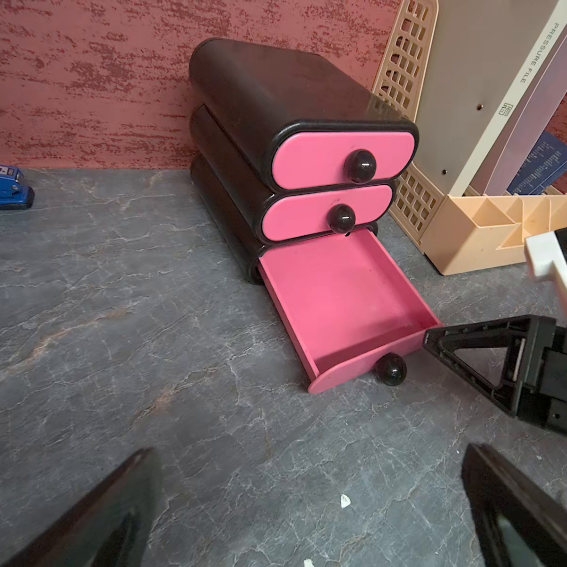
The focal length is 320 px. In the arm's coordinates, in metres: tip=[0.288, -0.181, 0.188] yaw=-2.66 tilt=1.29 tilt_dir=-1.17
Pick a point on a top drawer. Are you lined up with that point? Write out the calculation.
Top drawer: pixel (314, 133)
Where the gripper would land if lowered straight down: (244, 561)
Error right in the picture: about 0.002 m
Error up in the picture: about 0.247 m
Picture right, in the arm's axes = (cos(yaw), sin(yaw)) = (cos(-2.66), sin(-2.66)) = (-0.886, -0.463)
Picture up, in the arm's axes = (-sin(yaw), cos(yaw)) = (0.463, -0.886)
Move = error right * picture right + error up * picture up = 0.002 * (-0.886, -0.463) + 0.247 * (0.463, -0.886) = (0.113, -0.220) m
New position = tip + move = (0.288, -0.181) + (0.113, -0.220) = (0.401, -0.401) m
Length of the move = sqrt(0.113^2 + (-0.220)^2) = 0.247 m
Lined up (within 0.02 m)? 0.247 >= 0.02, so no
